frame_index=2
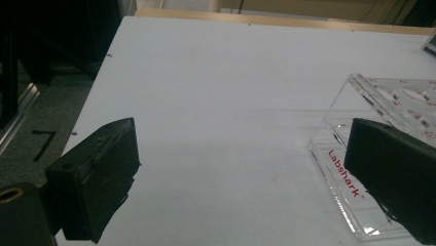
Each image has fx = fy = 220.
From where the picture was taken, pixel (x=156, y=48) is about 11 in away.
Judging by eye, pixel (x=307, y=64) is 12 in from the camera.
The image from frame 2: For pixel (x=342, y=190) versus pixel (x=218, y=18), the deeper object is pixel (x=218, y=18).
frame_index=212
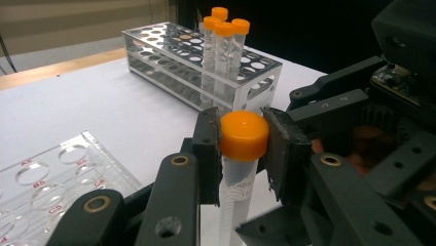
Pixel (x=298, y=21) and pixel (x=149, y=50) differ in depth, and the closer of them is pixel (x=149, y=50).
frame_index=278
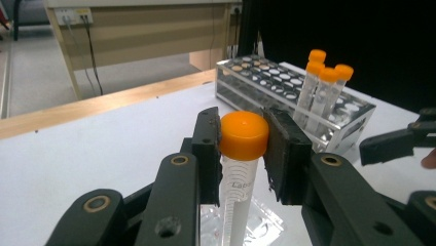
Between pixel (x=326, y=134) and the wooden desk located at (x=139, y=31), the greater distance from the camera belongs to the wooden desk located at (x=139, y=31).
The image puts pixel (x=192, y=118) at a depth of 15 in.
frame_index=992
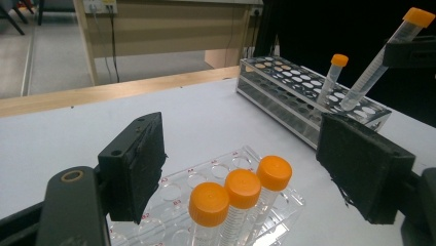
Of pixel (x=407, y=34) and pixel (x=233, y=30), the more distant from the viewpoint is pixel (x=233, y=30).
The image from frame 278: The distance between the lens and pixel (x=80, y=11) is 49 in.
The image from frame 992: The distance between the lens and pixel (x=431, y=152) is 15 in.
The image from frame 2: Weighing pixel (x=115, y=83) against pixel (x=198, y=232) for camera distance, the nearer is pixel (x=198, y=232).
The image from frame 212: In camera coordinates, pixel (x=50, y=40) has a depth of 51 in.
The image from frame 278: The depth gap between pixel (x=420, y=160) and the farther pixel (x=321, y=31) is 31 in.
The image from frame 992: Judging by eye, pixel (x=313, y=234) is 9 in from the camera.
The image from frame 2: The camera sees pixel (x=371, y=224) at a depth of 6 in.
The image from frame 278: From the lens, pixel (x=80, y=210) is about 2 in away.
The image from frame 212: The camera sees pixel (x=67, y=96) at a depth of 13 in.
